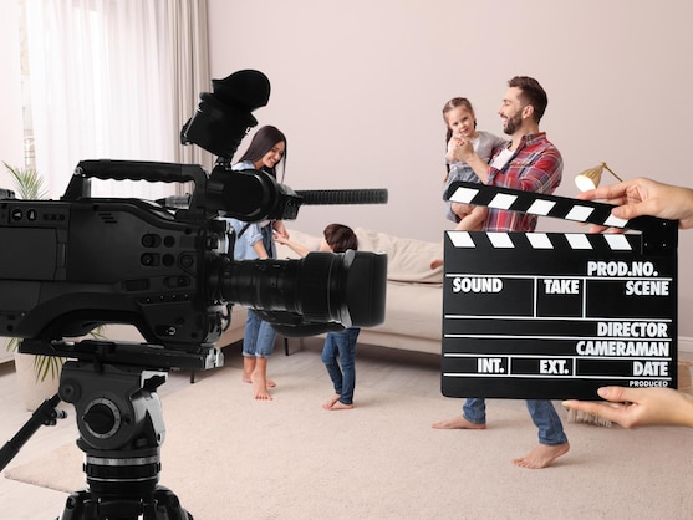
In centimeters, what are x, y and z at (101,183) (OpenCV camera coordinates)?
(-162, -51, 513)

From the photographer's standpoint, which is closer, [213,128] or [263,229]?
[213,128]

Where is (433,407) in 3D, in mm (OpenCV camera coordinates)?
(413, 700, 3693)

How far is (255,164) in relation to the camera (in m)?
3.53

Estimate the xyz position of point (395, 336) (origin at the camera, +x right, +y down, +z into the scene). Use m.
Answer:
(0.27, 0.42, 4.32)

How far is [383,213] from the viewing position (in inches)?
222

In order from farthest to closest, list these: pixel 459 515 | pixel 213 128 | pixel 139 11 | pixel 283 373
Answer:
1. pixel 139 11
2. pixel 283 373
3. pixel 459 515
4. pixel 213 128

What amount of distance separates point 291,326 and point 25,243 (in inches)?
17.9

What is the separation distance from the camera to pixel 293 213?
1.31 metres

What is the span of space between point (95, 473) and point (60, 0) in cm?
418

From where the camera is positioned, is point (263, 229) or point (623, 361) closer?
point (623, 361)

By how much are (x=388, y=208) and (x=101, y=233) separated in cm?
450

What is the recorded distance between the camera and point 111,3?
5.15 m

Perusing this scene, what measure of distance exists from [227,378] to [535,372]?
2.85 m

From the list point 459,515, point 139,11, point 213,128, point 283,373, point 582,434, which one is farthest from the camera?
point 139,11

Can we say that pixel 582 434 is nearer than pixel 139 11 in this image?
Yes

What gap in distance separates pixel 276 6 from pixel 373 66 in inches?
36.4

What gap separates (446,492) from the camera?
2721 millimetres

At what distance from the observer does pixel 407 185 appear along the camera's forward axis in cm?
556

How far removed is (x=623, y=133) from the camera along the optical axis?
5005 millimetres

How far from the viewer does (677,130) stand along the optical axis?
4886mm

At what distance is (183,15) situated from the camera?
5.74 meters

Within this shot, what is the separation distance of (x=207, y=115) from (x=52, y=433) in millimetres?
2425
